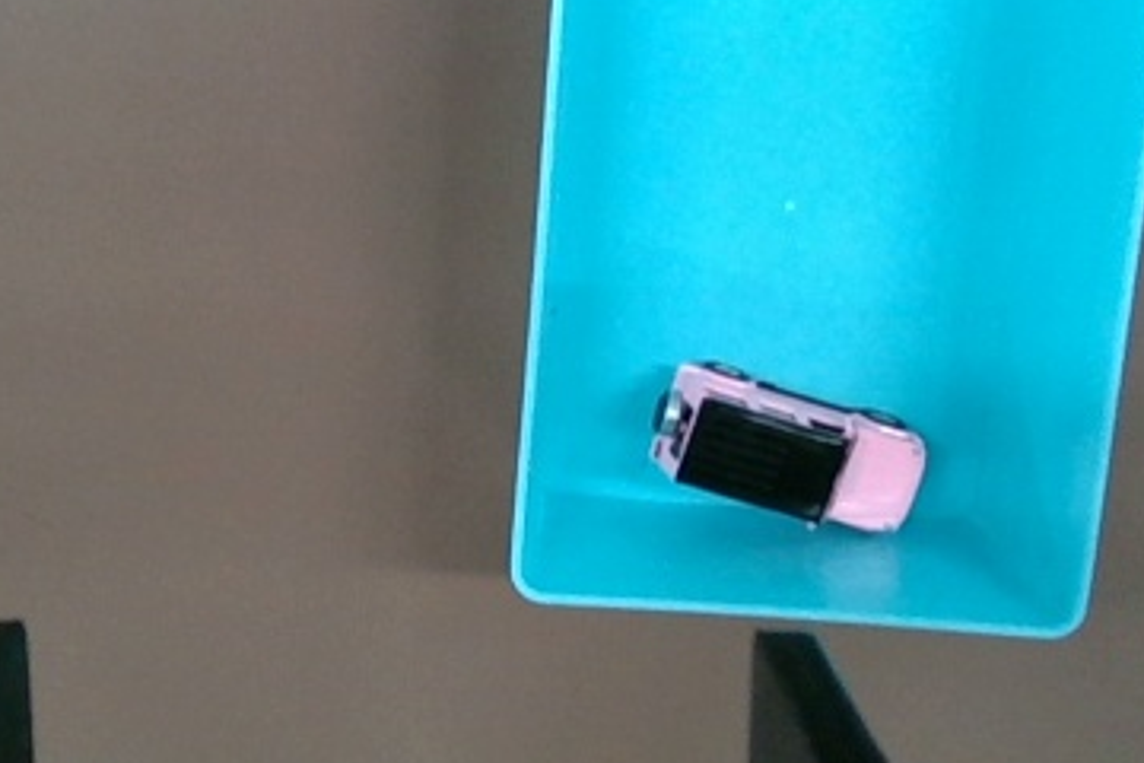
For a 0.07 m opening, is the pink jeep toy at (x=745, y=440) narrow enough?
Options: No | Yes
Yes

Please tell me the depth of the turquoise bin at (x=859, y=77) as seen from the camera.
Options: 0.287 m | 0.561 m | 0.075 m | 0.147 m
0.561 m

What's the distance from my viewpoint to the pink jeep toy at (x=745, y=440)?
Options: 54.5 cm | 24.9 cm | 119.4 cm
54.5 cm

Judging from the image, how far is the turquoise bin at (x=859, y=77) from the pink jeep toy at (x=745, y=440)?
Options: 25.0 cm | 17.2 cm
17.2 cm

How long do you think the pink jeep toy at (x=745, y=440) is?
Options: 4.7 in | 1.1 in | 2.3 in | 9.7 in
4.7 in

